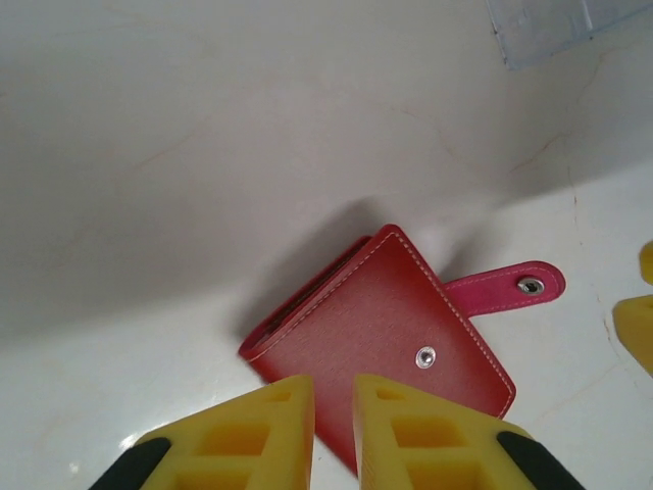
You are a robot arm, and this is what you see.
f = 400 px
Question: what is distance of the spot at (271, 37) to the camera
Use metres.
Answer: Around 0.156 metres.

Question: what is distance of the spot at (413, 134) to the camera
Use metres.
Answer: Around 0.178 metres.

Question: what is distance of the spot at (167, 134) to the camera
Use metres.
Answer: Around 0.147 metres.

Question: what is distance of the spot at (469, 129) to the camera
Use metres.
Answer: Around 0.187 metres.

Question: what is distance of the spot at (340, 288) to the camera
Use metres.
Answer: Around 0.151 metres.

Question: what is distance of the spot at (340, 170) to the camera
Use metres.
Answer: Around 0.169 metres.

